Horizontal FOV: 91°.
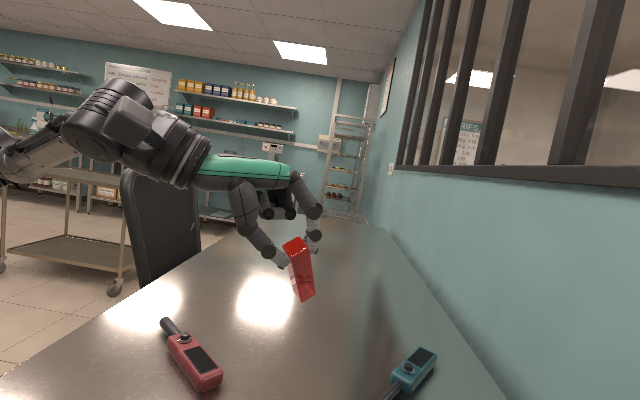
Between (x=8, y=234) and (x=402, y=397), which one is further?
(x=8, y=234)

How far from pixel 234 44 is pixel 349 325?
12.640 ft

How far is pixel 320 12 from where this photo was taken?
8.476 ft

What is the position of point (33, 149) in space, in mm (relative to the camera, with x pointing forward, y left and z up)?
(346, 312, 55)

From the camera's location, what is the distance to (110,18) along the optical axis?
351.0cm

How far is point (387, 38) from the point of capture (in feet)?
9.44

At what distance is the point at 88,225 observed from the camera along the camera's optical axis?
3734 millimetres

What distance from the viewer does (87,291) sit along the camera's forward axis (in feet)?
7.38

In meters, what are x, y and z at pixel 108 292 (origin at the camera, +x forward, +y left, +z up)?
(2.182, 1.454, -0.636)

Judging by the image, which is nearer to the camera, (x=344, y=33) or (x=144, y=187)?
(x=144, y=187)

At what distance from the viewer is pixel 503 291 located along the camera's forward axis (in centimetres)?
61.9

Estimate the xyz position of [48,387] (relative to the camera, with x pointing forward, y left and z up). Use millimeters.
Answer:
(389, 333, -230)

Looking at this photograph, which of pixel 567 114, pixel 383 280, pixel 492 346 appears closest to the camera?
pixel 567 114

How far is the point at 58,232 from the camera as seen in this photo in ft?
10.96

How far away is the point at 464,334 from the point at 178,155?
74.7 centimetres

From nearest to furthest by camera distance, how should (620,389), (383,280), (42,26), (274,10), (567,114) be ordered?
(620,389), (567,114), (383,280), (274,10), (42,26)

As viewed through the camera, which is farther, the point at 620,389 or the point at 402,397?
the point at 402,397

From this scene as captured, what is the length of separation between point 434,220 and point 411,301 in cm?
36.4

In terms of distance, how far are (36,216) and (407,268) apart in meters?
4.51

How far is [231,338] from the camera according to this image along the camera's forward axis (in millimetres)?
549

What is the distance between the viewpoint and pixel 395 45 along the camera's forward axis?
300.7 cm

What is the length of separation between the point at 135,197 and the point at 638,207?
1.14 m

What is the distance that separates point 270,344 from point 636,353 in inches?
19.08
